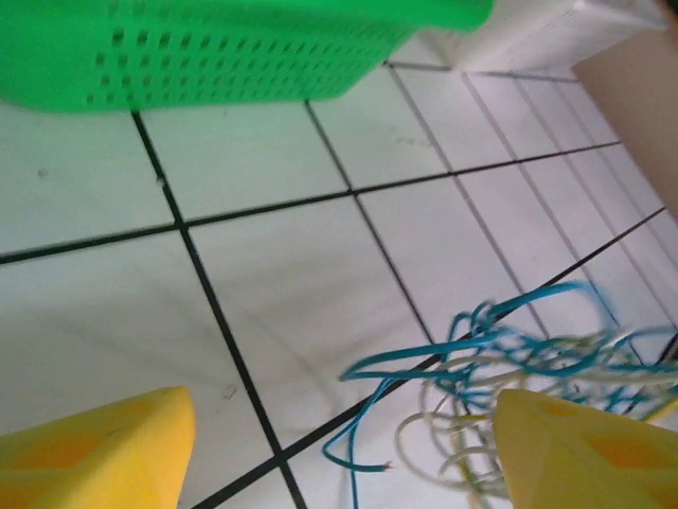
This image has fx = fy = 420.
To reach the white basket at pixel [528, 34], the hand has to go right.
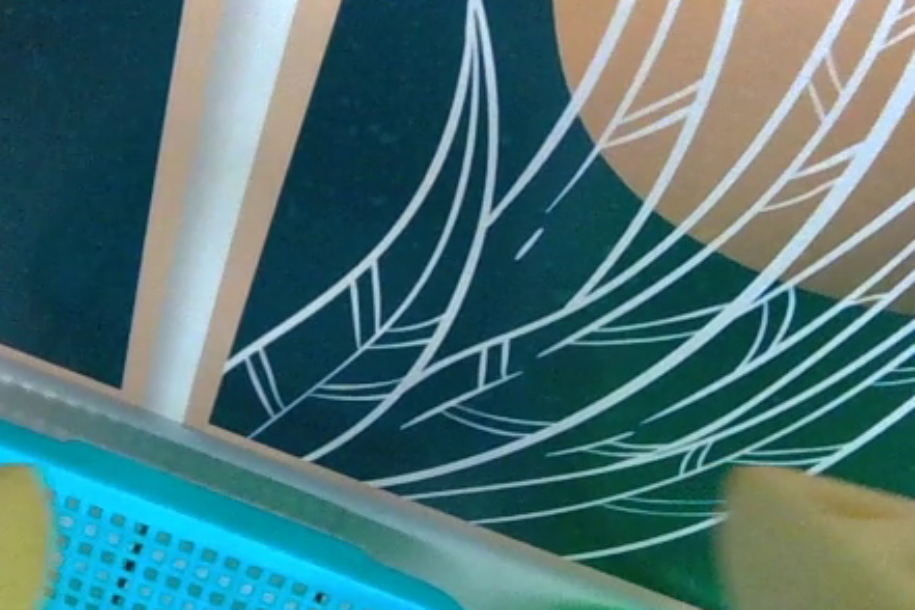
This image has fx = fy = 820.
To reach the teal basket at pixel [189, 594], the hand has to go left.
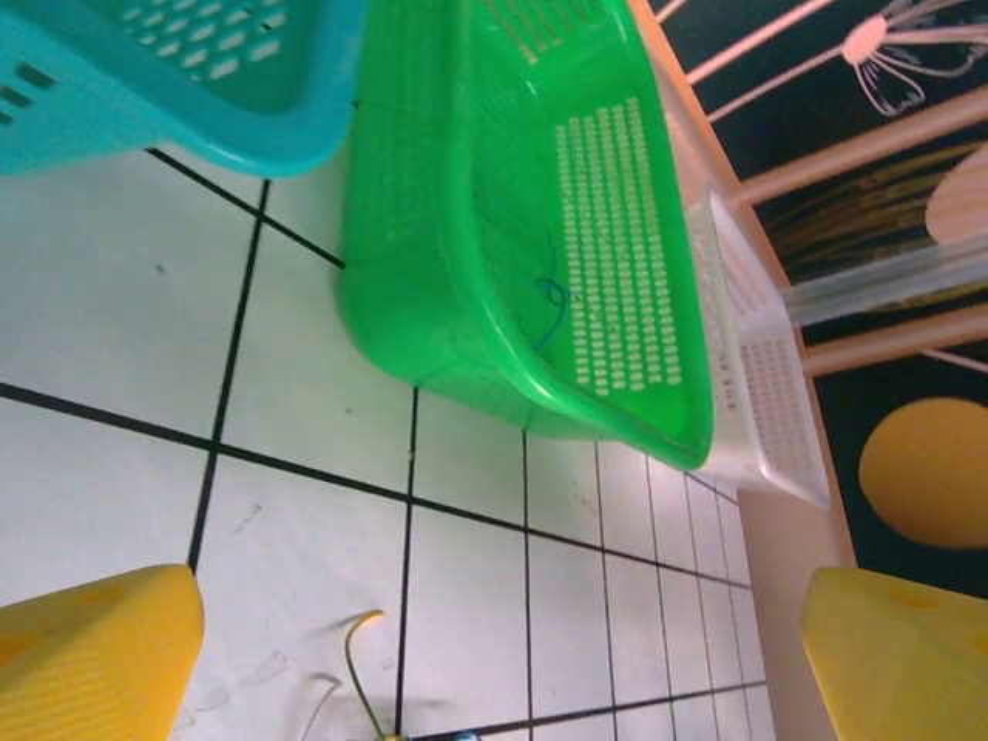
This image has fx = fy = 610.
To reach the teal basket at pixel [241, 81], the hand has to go left.
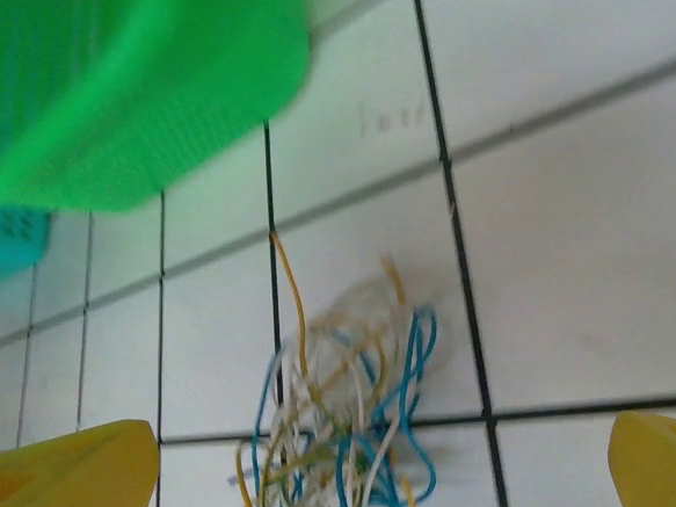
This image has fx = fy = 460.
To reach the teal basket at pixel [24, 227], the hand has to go left.
